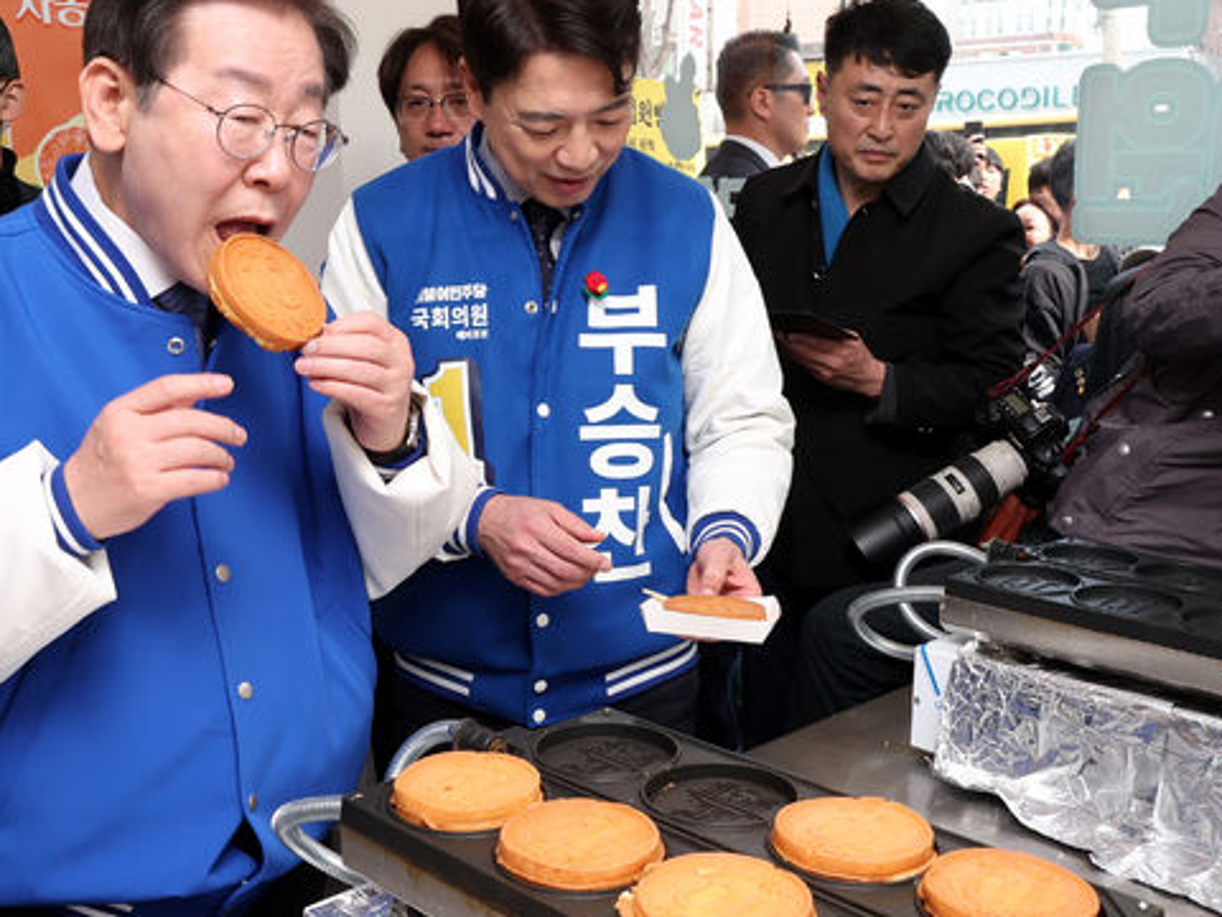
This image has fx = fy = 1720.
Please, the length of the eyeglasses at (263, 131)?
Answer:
about 0.13 m
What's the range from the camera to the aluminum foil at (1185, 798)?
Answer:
about 1.32 m
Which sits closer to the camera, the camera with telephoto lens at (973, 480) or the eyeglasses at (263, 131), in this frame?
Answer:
the eyeglasses
